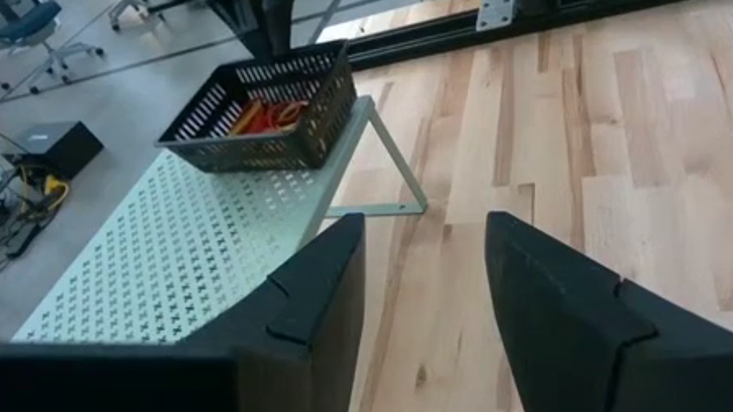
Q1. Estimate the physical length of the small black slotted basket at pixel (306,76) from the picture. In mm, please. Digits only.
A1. 172

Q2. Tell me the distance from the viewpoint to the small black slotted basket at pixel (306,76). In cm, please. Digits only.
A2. 47.2

